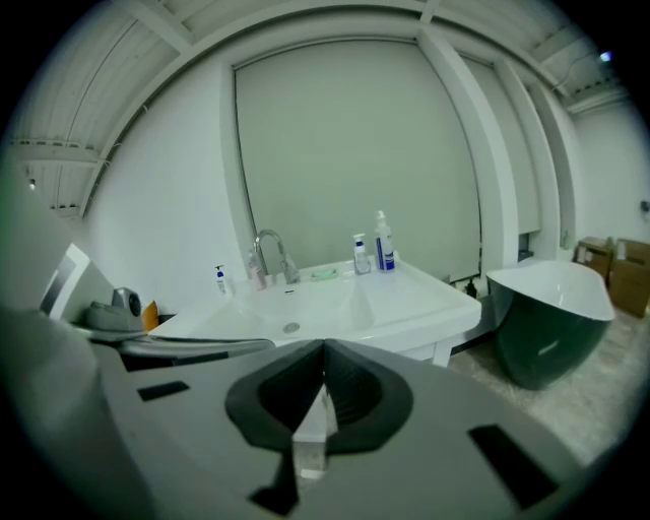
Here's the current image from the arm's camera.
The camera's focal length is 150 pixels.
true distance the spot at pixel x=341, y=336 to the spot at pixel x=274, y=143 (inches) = 41.2
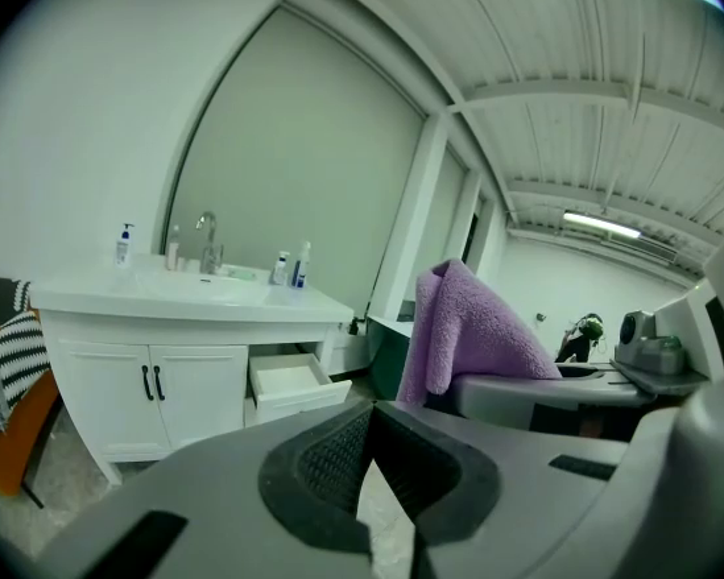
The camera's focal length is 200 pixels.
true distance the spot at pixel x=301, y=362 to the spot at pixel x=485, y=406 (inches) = 29.9
